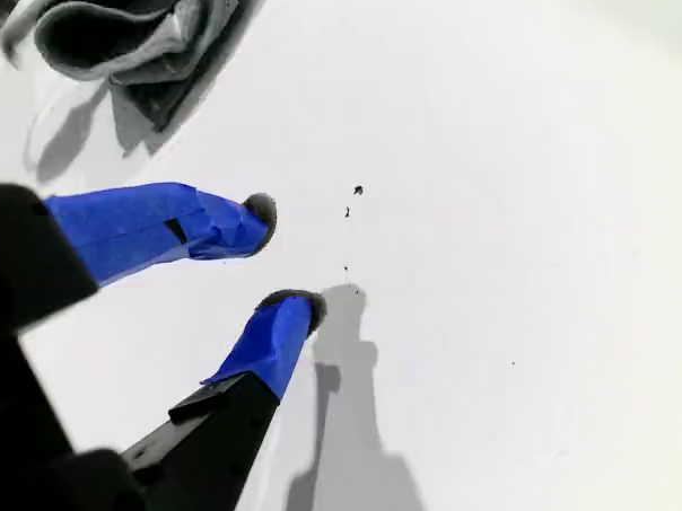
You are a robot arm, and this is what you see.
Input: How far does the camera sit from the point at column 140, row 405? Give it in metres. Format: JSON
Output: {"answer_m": 0.218}
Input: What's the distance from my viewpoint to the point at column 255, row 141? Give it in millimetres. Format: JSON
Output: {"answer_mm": 227}
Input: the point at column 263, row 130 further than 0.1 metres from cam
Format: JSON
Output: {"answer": true}
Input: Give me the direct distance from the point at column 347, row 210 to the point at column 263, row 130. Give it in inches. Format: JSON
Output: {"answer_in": 2.8}
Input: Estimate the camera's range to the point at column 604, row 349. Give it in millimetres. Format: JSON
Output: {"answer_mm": 118}
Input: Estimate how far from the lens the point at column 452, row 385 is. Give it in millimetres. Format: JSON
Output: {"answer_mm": 136}
